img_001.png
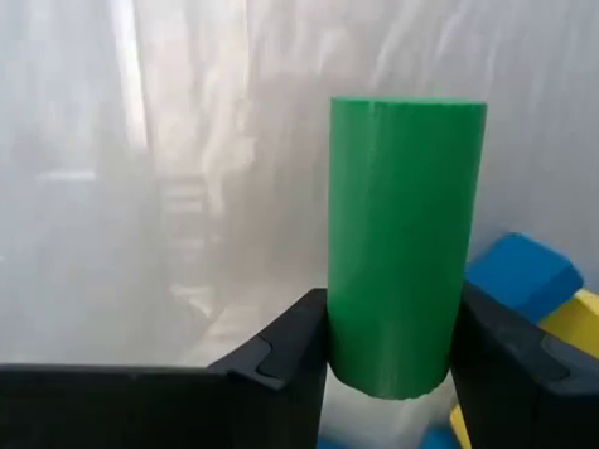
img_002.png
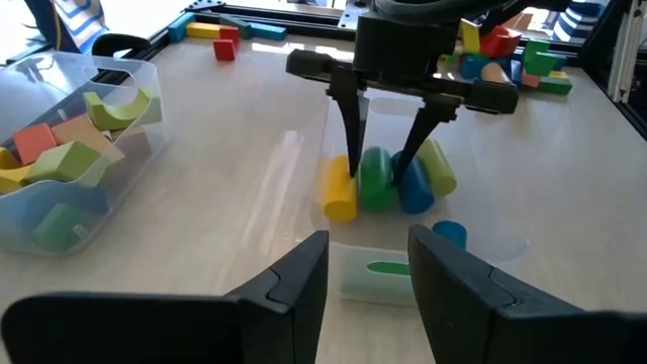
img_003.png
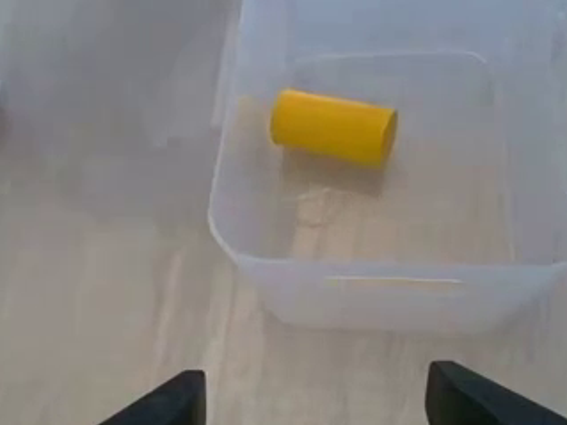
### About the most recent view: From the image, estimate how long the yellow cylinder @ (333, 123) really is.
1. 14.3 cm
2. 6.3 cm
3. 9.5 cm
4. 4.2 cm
2

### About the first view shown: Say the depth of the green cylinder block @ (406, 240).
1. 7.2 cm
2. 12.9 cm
1

